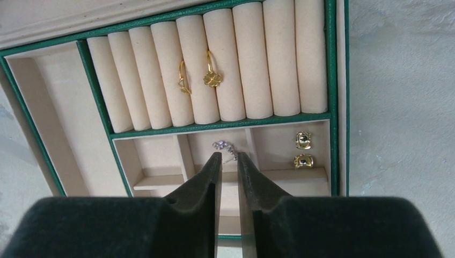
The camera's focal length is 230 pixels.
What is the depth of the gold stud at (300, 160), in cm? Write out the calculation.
Actual size ~ 1.2 cm
Endpoints: (294, 161), (312, 160)
Size in the image = sqrt((312 - 294)**2 + (161 - 160)**2) = 18 px
Depth = focal length * actual size / size in the image = 230 * 1.2 / 18 = 15.3 cm
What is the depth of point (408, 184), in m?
0.19
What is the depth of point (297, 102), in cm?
13.1
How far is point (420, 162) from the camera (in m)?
0.18
